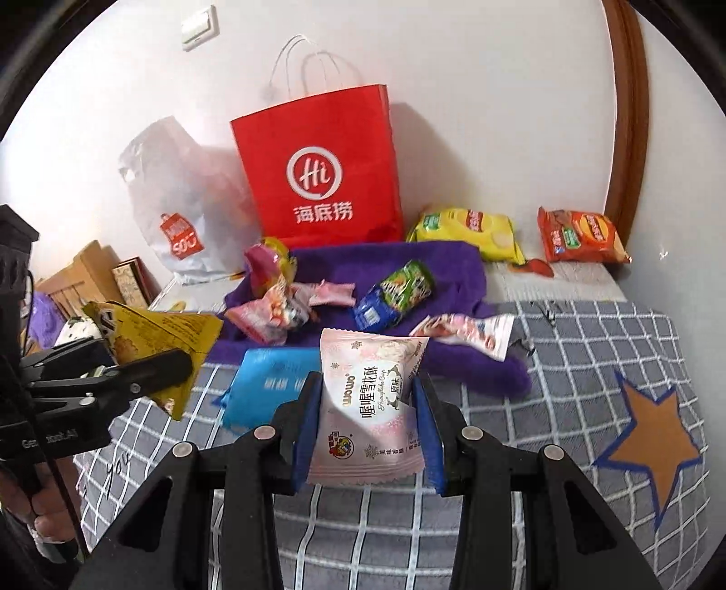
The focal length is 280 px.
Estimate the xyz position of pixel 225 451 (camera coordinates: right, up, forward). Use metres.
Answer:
(-0.045, -0.045, 0.072)

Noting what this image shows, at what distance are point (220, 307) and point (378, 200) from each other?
300 millimetres

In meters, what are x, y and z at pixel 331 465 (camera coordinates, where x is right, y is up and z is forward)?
(-0.014, -0.060, 0.095)

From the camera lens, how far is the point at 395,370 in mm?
111

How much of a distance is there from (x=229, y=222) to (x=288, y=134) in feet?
0.604

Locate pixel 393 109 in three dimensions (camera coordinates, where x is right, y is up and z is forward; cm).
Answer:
(4.1, 33.1, 37.9)

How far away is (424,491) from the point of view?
0.193 metres

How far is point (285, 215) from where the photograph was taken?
42.5 cm

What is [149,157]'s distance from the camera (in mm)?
284

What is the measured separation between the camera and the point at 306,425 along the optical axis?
0.287 feet

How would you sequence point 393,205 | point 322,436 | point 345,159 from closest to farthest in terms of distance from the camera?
point 322,436 → point 345,159 → point 393,205

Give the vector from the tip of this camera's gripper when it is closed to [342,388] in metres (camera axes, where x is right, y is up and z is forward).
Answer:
(-0.011, 0.005, -0.020)

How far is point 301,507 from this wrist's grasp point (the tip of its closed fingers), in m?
0.158

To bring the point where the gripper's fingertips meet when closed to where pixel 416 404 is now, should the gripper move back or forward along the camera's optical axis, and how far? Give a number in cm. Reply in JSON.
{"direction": "back", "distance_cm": 2.3}

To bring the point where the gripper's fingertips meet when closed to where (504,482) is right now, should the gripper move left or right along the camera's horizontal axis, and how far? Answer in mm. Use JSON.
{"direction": "right", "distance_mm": 34}

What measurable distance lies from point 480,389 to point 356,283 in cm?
22.6

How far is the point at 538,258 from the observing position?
0.411 m

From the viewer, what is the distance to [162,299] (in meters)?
0.475

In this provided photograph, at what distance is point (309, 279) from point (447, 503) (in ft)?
1.155

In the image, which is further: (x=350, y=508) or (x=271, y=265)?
(x=271, y=265)

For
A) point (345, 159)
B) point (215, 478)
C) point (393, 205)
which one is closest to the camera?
point (215, 478)

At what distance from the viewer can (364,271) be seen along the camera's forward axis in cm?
41.8

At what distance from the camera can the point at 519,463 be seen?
0.066 m

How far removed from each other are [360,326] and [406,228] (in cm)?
26.6

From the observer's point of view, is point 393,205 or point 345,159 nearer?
point 345,159

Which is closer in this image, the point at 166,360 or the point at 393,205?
the point at 166,360

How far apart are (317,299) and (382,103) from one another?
265mm
